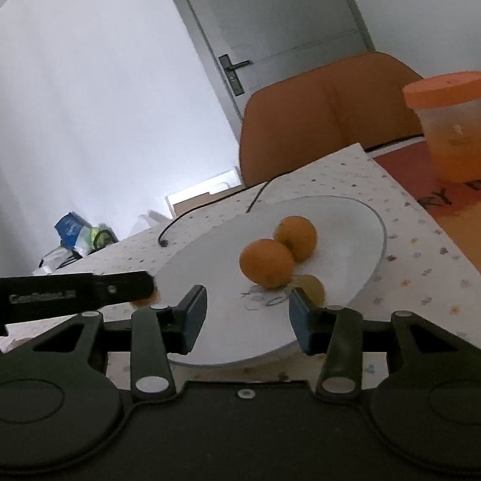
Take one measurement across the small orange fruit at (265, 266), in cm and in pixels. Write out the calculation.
True span ≈ 3.6 cm
Endpoints: (257, 283), (278, 242)
Span in pixels = √((278 - 257)² + (283 - 242)²) = 46 px
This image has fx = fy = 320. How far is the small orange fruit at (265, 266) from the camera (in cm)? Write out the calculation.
Distance from the camera = focal length × true span / span in pixels = 320 × 3.6 / 46 = 25.0 cm
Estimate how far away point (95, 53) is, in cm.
152.1
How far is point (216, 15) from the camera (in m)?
1.40
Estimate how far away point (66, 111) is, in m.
1.66
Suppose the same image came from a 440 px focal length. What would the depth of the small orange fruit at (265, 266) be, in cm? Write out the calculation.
Distance from the camera = focal length × true span / span in pixels = 440 × 3.6 / 46 = 34.4 cm
